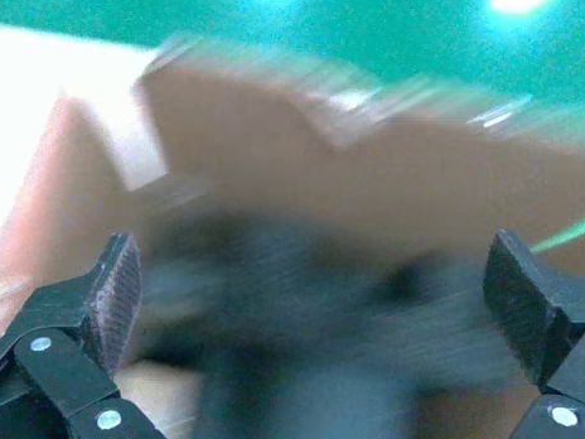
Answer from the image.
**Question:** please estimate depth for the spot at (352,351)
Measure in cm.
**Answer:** 32 cm.

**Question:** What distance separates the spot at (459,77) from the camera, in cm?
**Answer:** 46 cm.

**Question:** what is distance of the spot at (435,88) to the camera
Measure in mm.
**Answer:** 459 mm.

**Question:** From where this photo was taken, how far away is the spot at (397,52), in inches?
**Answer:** 18 in.

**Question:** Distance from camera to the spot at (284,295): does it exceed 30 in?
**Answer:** No.

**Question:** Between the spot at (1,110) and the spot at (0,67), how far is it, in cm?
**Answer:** 4 cm.

